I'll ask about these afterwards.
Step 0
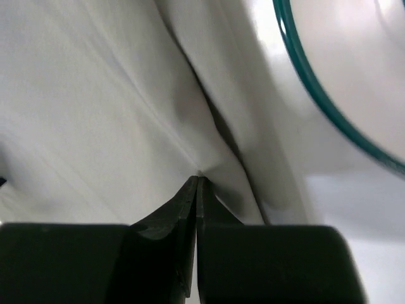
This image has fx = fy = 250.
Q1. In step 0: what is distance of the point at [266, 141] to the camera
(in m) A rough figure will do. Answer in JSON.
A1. {"result_m": 0.13}

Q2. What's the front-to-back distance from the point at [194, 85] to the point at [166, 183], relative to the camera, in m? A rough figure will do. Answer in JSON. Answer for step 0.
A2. {"result_m": 0.05}

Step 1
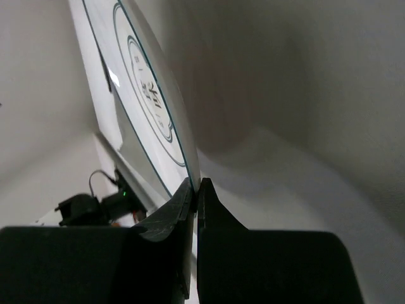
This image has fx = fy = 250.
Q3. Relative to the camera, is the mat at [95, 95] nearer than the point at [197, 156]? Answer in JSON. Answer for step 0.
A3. {"result": false}

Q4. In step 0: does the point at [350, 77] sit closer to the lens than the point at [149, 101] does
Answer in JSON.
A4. {"result": true}

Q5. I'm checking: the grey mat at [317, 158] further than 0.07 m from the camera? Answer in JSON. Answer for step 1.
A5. {"result": true}

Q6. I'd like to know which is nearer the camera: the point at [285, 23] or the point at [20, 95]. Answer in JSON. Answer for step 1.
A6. {"result": "point at [285, 23]"}

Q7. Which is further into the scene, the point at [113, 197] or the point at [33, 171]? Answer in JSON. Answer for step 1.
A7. {"result": "point at [33, 171]"}

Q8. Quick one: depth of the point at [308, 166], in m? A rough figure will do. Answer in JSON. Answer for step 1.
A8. {"result_m": 0.14}

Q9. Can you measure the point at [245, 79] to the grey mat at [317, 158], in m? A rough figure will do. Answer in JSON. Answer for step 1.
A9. {"result_m": 0.06}

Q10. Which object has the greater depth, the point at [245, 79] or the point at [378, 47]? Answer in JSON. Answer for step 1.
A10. {"result": "point at [245, 79]"}

